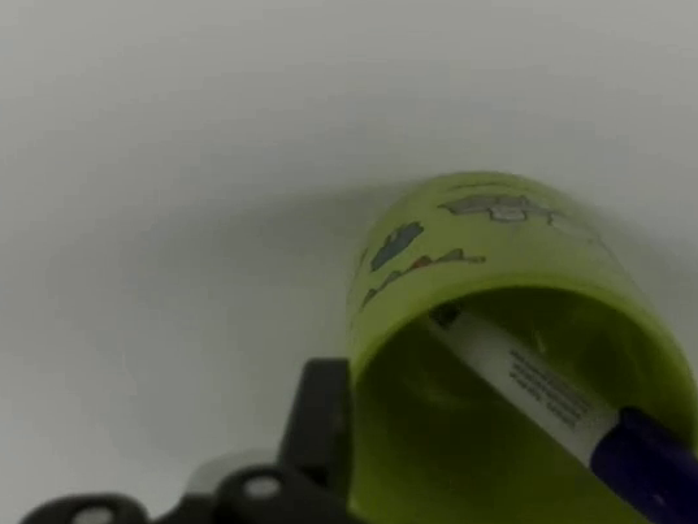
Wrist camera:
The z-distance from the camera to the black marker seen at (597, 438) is 22.1 centimeters.
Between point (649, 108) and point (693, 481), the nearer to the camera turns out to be point (693, 481).
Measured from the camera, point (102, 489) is 33.3 centimeters away.
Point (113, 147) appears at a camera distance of 29.3 centimeters.
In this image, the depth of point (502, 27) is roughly 27.6 centimeters.
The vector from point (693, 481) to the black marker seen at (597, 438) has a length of 2.5 centimeters.
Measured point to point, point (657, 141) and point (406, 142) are 7.6 centimeters apart.
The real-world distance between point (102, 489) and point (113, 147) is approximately 12.0 centimeters.
